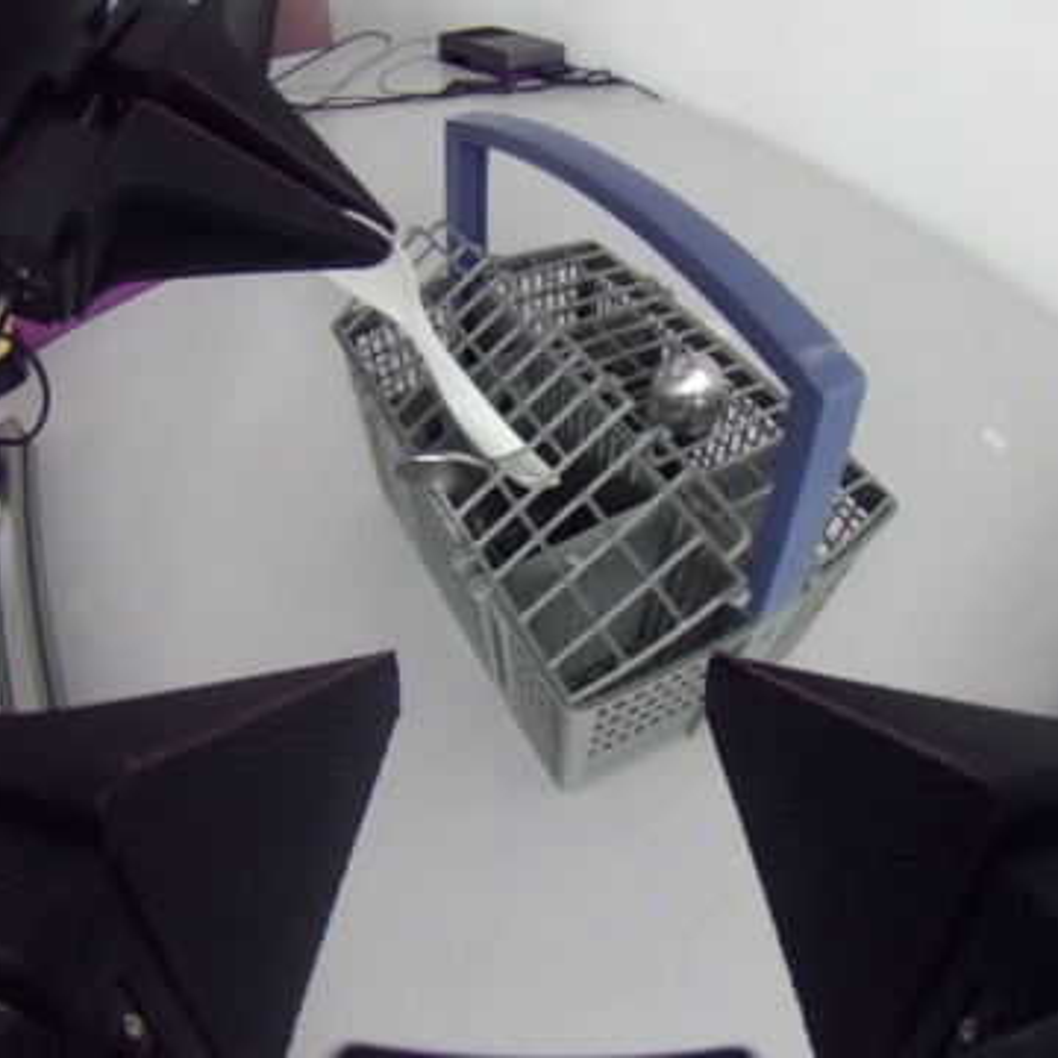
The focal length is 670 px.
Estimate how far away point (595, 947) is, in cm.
23.2
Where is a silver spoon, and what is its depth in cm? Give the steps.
Position in the image: (683, 389)
Opposite edges: (661, 366), (718, 422)
Size in the image = √((718 - 661)² + (422 - 366)²) = 80 px
True size ≈ 2.9 cm
Distance from the camera = focal length × true size / size in the image = 670 × 2.9 / 80 = 24.3 cm
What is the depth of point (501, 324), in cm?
28.9
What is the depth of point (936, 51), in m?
0.513
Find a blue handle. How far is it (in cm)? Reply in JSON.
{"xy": [662, 236], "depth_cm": 16.7}
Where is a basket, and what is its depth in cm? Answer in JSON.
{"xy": [648, 592], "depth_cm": 20.6}
